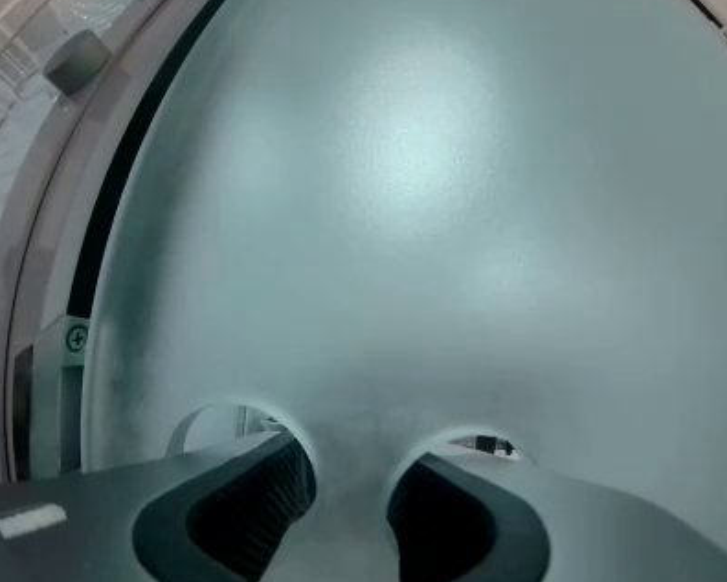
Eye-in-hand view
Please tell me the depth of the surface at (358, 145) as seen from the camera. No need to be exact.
approx. 11 centimeters

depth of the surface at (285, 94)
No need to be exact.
approx. 12 centimeters

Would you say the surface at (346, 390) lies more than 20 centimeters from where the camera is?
no

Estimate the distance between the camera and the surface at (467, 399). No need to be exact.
approx. 10 centimeters

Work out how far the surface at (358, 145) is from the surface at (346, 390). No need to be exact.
approx. 10 centimeters

